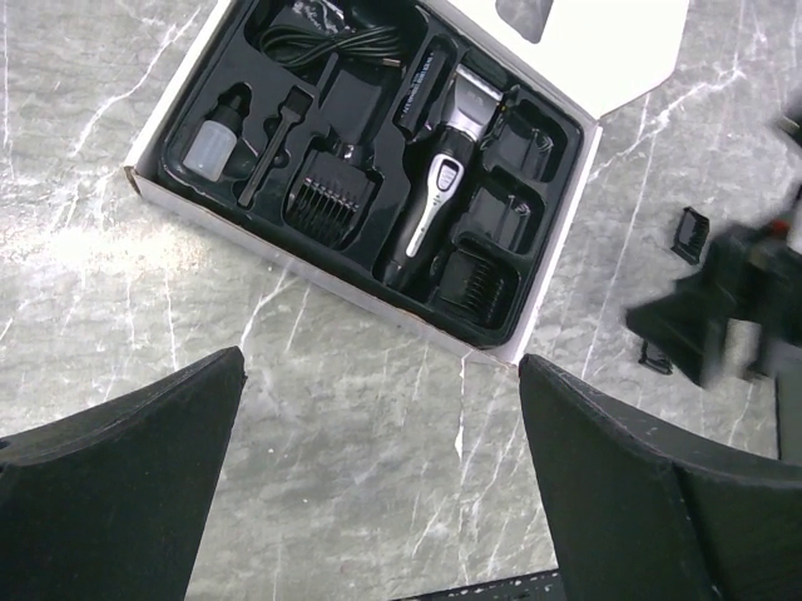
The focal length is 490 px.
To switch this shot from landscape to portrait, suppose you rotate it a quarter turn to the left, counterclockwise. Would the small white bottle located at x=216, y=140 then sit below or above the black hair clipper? Below
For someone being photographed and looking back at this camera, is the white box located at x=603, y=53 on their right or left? Left
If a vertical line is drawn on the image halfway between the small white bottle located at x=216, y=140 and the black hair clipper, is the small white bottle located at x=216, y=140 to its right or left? Left
